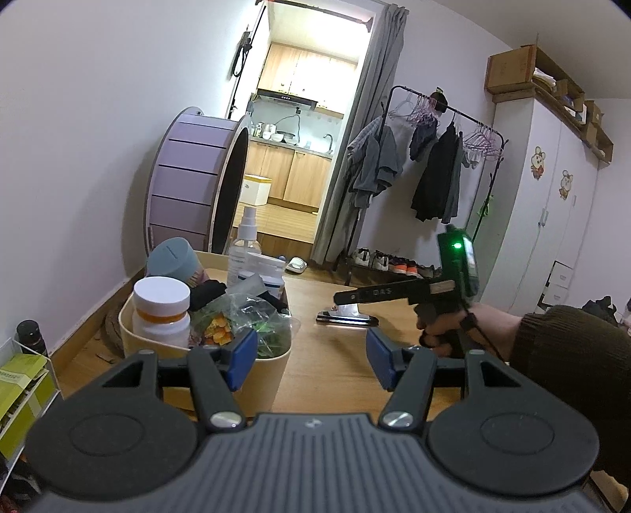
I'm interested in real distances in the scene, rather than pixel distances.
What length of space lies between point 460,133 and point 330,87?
7.634ft

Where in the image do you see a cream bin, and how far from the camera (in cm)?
[272, 371], 19.3 cm

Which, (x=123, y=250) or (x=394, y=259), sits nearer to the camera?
(x=123, y=250)

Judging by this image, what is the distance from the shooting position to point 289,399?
0.817 ft

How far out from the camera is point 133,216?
43.32 inches

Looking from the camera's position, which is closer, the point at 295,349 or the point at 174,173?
the point at 295,349

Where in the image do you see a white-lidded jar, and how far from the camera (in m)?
[161, 312], 0.179 m

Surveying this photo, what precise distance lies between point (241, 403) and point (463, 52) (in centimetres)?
286.5

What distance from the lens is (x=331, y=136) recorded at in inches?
149.36

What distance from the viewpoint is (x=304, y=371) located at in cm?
29.6

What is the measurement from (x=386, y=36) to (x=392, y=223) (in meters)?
1.53

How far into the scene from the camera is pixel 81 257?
748 mm

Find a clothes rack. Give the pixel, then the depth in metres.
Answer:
(429, 166), 1.745 metres

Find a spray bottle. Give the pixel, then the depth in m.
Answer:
(245, 253), 0.306 m

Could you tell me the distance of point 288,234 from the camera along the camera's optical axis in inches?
92.77

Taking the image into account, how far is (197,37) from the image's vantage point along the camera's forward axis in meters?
1.05

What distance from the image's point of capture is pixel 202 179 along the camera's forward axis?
97.5 cm

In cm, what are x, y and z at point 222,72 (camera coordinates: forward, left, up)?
(169.0, 63.6, 136.6)

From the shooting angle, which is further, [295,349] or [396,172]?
[396,172]

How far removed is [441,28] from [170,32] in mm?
2207

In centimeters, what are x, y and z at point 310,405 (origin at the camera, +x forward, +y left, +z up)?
(24.9, 0.2, -12.9)
